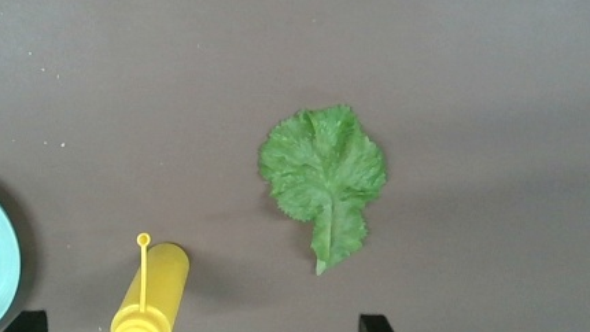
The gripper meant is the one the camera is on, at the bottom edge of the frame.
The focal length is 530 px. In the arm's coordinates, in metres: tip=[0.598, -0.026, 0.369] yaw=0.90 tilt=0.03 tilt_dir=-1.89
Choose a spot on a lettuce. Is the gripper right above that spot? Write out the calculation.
Lettuce: at (324, 169)
Spot straight below the gripper: (239, 146)
Error right in the picture ~ 0.082 m
Error up in the picture ~ -0.020 m
Picture right, in the arm's axes = (cos(yaw), sin(yaw)) = (cos(0.90), sin(0.90)) = (0.622, 0.783)
Picture up, in the arm's axes = (-sin(yaw), cos(yaw)) = (-0.783, 0.622)
Move = error right * picture right + error up * picture up = 0.082 * (0.622, 0.783) + (-0.020) * (-0.783, 0.622) = (0.067, 0.052) m
New position = tip + move = (0.598, -0.026) + (0.067, 0.052) = (0.665, 0.026) m
Distance to move = sqrt(0.067**2 + 0.052**2) = 0.085 m
Lined up (within 0.02 m)? 0.085 >= 0.02, so no
